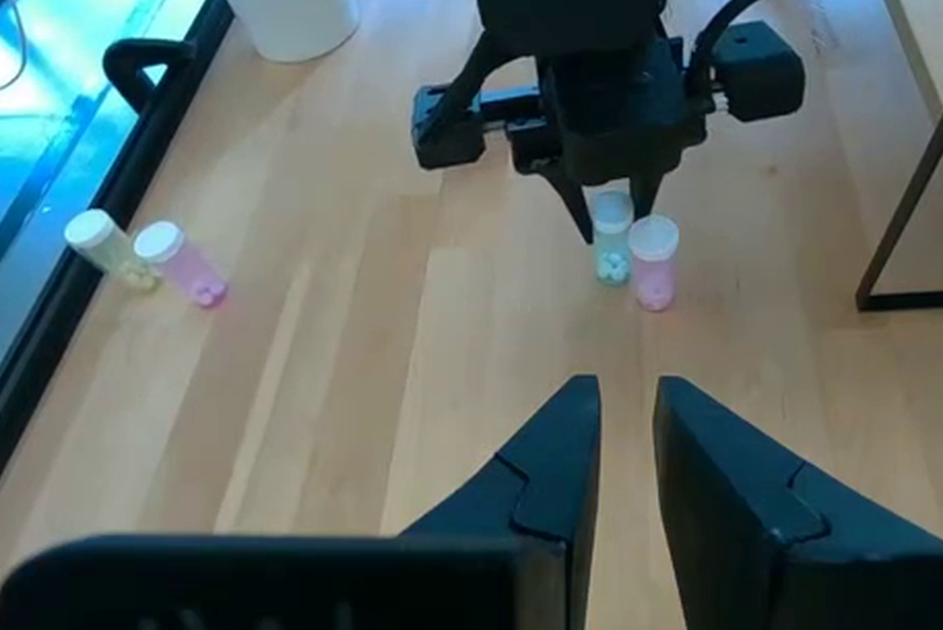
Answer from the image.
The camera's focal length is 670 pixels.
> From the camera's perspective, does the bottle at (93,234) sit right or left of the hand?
left
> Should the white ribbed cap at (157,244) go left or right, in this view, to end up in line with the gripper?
right
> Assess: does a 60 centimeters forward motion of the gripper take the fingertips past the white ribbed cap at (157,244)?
Yes.
